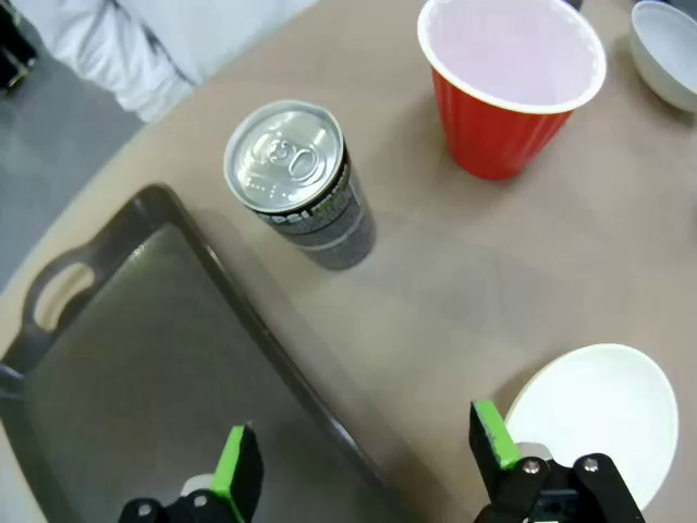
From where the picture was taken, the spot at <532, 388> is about 7 inches away.
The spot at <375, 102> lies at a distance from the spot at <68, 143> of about 54 inches.
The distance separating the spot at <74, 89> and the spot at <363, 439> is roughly 66 inches.
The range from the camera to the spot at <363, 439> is 9 inches.
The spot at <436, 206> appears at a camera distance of 10 inches.
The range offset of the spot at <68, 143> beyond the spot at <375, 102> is 34 inches.
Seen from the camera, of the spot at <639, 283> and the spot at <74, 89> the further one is the spot at <74, 89>.
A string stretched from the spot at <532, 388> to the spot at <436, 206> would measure 5 inches.
